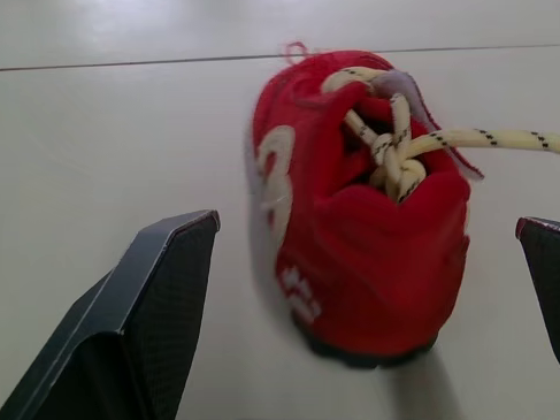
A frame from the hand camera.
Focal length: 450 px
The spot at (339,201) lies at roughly 0.110 m from the camera.
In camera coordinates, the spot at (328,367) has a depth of 0.124 m.
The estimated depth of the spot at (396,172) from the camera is 0.120 m.
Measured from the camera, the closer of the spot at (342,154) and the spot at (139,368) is the spot at (139,368).
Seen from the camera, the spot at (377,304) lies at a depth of 0.105 m.
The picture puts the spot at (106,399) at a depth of 0.064 m.
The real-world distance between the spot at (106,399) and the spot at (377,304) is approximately 0.063 m.
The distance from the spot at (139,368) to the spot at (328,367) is 0.071 m.
